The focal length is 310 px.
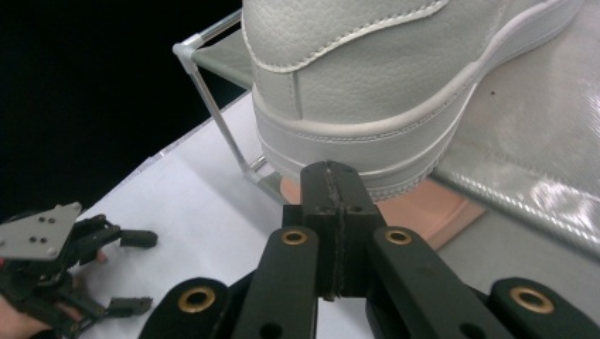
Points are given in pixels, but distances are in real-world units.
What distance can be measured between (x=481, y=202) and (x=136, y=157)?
49.06 inches

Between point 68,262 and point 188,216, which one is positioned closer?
point 68,262

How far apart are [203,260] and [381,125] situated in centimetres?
31.6

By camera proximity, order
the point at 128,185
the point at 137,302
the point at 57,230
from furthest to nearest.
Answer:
the point at 128,185, the point at 137,302, the point at 57,230

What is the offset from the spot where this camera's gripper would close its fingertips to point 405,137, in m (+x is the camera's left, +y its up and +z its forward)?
(-0.025, 0.017, -0.014)

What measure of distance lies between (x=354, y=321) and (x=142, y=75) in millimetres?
1043

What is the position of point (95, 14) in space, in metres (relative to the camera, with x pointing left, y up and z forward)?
(0.581, 0.440, 0.869)

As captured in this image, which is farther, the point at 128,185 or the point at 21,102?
the point at 21,102

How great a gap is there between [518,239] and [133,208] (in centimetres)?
46.7

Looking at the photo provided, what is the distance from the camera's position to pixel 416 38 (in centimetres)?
9.9

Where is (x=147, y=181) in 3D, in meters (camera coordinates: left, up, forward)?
(0.232, -0.019, 0.469)

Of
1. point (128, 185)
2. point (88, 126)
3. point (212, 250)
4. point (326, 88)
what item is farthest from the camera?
point (88, 126)

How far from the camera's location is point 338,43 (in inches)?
3.50

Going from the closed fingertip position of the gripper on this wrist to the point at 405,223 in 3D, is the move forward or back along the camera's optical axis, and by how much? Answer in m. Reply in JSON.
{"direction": "forward", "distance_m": 0.174}

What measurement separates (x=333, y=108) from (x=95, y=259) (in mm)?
424

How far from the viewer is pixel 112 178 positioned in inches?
44.65

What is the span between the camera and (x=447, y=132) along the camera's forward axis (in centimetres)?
11.1

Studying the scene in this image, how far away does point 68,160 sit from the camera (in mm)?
1010

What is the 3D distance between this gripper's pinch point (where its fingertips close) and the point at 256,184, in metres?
0.301

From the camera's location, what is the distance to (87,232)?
34.2 cm

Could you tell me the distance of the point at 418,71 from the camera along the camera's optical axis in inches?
4.19

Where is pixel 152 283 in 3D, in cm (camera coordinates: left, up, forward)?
(17.0, -13.2, 35.2)

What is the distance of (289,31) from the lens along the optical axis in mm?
105

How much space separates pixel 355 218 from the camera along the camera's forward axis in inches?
3.02

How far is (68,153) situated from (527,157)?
4.014ft

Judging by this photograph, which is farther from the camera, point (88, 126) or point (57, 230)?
point (88, 126)

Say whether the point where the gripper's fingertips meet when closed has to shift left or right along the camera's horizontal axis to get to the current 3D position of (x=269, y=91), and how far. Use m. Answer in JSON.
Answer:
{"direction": "left", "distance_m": 0.020}
